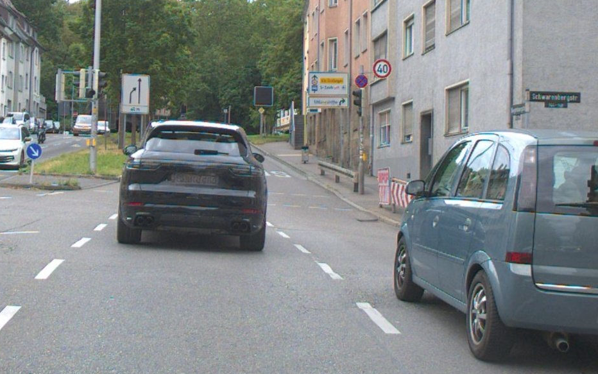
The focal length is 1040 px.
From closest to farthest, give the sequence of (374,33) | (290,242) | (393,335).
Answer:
(393,335) < (290,242) < (374,33)

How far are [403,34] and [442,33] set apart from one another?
5.56 meters

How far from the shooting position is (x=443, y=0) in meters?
29.9

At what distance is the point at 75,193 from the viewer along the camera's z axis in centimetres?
2575

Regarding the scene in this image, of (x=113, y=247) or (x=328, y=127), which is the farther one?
(x=328, y=127)

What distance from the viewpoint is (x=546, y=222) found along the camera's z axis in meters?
6.74

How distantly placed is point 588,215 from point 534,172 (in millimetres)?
481

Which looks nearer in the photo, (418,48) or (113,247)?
(113,247)

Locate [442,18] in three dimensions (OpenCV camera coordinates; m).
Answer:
(4.11, -4.63, 30.07)

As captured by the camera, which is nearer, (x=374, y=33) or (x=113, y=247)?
(x=113, y=247)

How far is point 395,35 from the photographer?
36523 mm

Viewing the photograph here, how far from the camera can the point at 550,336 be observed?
697 cm

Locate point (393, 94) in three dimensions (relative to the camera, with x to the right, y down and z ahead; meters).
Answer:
(3.29, -3.08, 36.46)

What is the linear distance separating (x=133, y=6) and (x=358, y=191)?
1793 cm

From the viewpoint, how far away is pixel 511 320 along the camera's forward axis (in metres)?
6.94

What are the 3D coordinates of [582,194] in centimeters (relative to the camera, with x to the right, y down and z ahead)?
(184, 4, 696)

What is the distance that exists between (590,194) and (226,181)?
20.9 ft

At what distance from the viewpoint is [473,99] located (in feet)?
87.4

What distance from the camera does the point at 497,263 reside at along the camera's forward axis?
7.19m

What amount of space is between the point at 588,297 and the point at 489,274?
0.88 meters

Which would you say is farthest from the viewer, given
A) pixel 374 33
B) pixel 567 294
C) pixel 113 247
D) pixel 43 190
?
pixel 374 33

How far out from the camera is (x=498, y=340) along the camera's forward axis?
7264 millimetres

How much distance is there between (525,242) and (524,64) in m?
16.5
